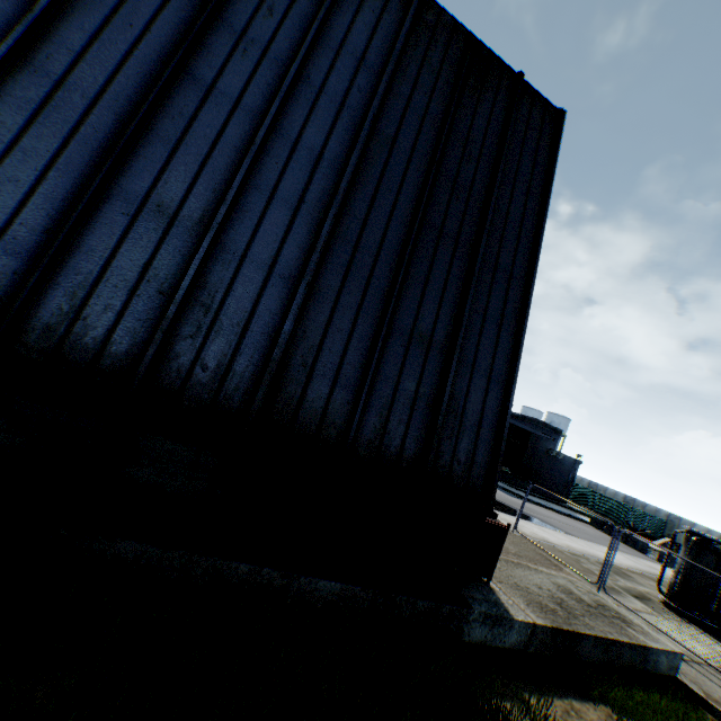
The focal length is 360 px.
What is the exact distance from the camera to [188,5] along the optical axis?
550 centimetres

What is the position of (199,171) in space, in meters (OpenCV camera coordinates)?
(-2.31, -2.71, 5.18)

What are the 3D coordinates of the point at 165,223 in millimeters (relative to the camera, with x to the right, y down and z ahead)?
(-2650, -1855, 4887)

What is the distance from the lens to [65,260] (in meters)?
4.37

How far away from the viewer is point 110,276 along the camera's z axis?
14.9 ft

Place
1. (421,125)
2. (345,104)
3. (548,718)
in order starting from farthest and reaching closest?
(421,125)
(345,104)
(548,718)

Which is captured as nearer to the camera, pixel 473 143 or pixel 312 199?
pixel 312 199

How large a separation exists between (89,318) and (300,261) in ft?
9.32

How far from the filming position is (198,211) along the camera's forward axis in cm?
509

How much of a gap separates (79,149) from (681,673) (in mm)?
14724

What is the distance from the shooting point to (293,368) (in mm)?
5305

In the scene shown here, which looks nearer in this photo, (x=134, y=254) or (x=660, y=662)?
(x=134, y=254)

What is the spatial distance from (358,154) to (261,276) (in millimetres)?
2966

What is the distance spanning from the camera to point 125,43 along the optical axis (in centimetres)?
504

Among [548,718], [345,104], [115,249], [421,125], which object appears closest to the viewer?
[115,249]

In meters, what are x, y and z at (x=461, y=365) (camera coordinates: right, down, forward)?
(1.84, 0.09, 6.57)

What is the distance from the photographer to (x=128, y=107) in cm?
493

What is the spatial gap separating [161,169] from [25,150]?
4.77ft

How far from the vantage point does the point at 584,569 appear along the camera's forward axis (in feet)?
44.8

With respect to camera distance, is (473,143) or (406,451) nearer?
(406,451)

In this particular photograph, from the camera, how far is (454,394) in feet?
21.0

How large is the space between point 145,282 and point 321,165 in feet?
11.1

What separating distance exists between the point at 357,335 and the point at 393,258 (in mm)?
1600
